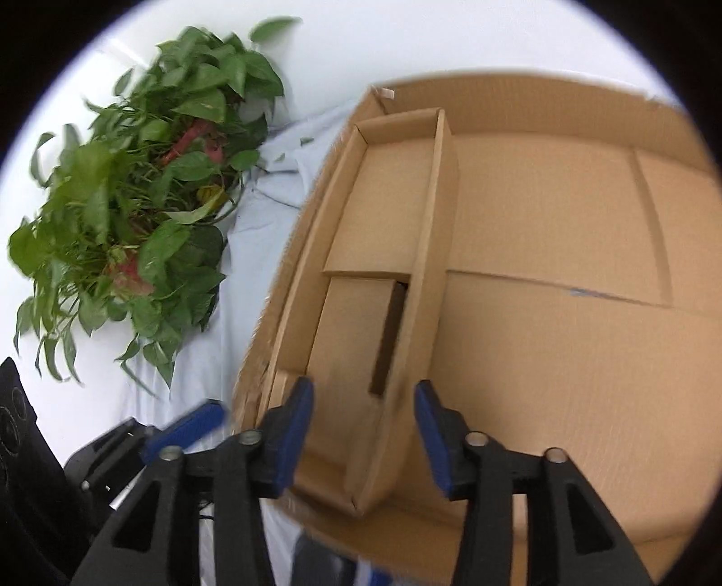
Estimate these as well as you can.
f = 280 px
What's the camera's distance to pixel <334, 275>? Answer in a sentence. Looking through the camera, pixel <334, 275> is about 18.2 centimeters away.
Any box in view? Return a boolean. true
